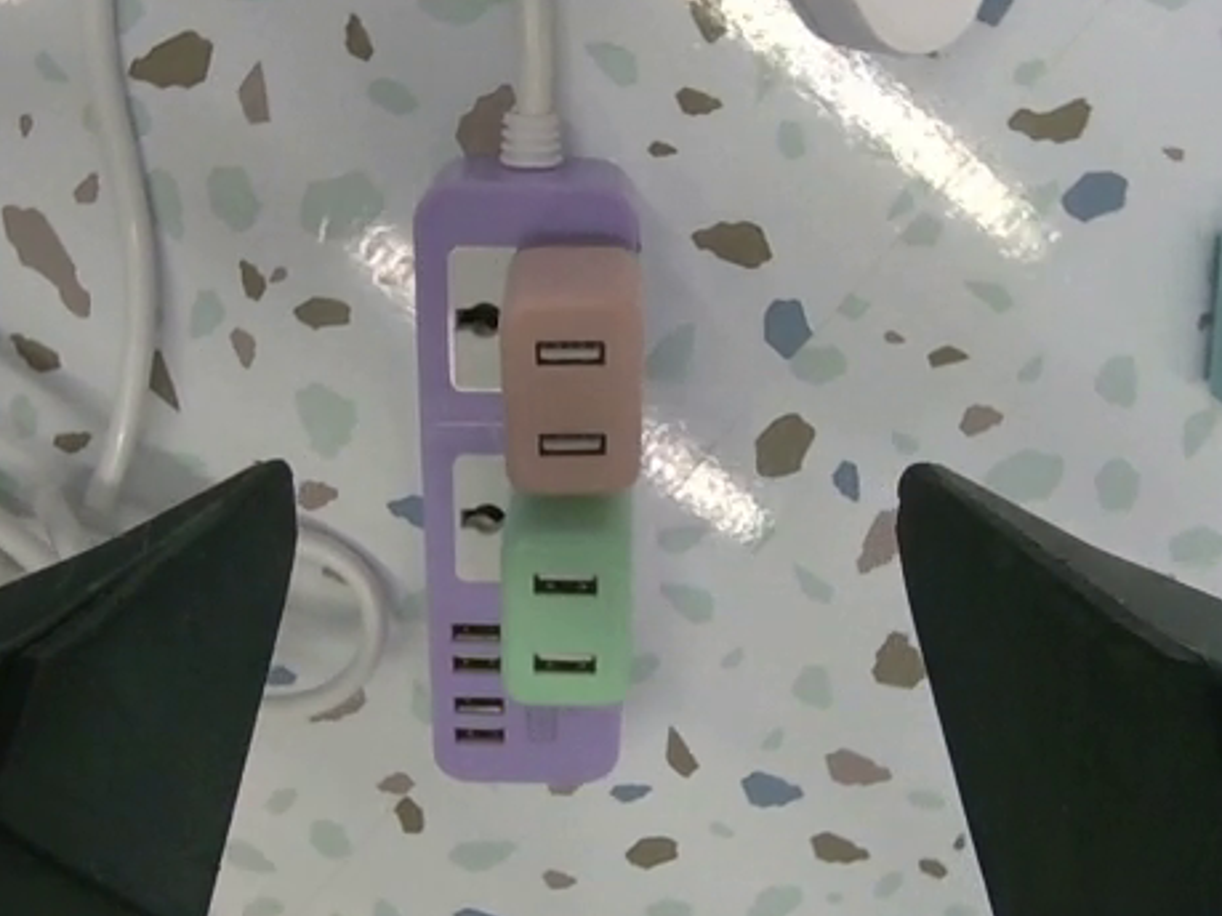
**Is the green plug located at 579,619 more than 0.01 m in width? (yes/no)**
yes

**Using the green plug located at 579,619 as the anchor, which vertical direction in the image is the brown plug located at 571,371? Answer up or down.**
up

